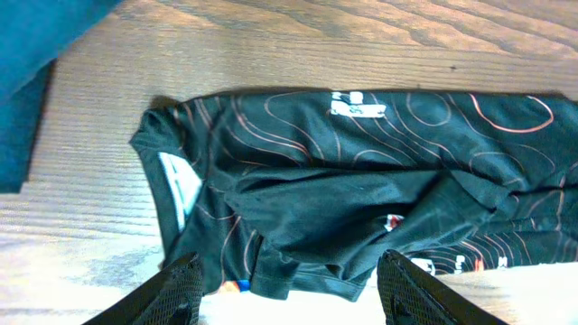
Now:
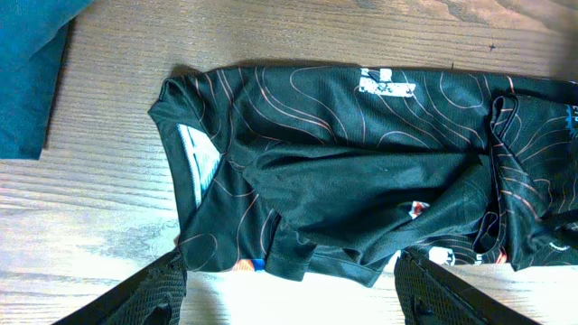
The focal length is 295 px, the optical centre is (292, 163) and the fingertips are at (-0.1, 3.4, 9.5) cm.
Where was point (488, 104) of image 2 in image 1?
[454, 120]
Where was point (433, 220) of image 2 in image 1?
[407, 232]
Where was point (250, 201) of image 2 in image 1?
[233, 223]
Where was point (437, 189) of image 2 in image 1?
[410, 204]
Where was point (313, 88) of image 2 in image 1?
[288, 113]
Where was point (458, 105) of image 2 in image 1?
[426, 123]
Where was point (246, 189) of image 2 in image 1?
[228, 211]
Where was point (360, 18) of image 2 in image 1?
[329, 46]
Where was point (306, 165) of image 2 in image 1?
[284, 187]
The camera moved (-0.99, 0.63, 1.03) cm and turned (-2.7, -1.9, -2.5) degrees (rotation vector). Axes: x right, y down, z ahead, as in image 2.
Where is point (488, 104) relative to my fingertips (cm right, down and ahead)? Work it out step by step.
Same point in image 1: (454, 120)
Lens distortion: small
With the camera's turn undone = (454, 120) rotated by (2.7, 1.9, 2.5) degrees = (470, 112)
Shift in x = 470 − 488 = -18 px
Pixels from centre = 470 − 292 = 178 px
Depth = (focal length × move right − pixels from centre × move ahead) ÷ shift = (295 × (-0.99) − 178 × 1.03) ÷ (-18) = (-292.05 − 183.34) ÷ (-18) = -475.39 ÷ (-18) = 26.4 cm
Right of the camera ≈ 17.8 cm
Down from the camera ≈ -5.4 cm
From the fingertips = (right, down, depth) − fingertips = (17.8, -5.4, 26.4) − (-0.1, 3.4, 9.5) = (17.9, -8.8, 16.9) cm
Between the fingers? no
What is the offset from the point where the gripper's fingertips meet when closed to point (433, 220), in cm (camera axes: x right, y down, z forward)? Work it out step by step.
Same point in image 1: (407, 232)
Lens distortion: small
With the camera's turn undone = (407, 232) rotated by (2.7, 1.9, 2.5) degrees = (414, 223)
Shift in x = 414 − 433 = -19 px
Pixels from centre = 414 − 292 = 122 px
Depth = (focal length × move right − pixels from centre × move ahead) ÷ shift = (295 × (-0.99) − 122 × 1.03) ÷ (-19) = (-292.05 − 125.66) ÷ (-19) = -417.71 ÷ (-19) = 22.0 cm
Right of the camera = (x − centre x) × depth ÷ focal length = (433 − 292) × 22.0 ÷ 295 = 10.5 cm
Down from the camera = (y − centre y) × depth ÷ focal length = (220 − 163) × 22.0 ÷ 295 = 4.3 cm
From the fingertips = (right, down, depth) − fingertips = (10.5, 4.3, 22.0) − (-0.1, 3.4, 9.5) = (10.6, 0.9, 12.5) cm
Between the fingers? no
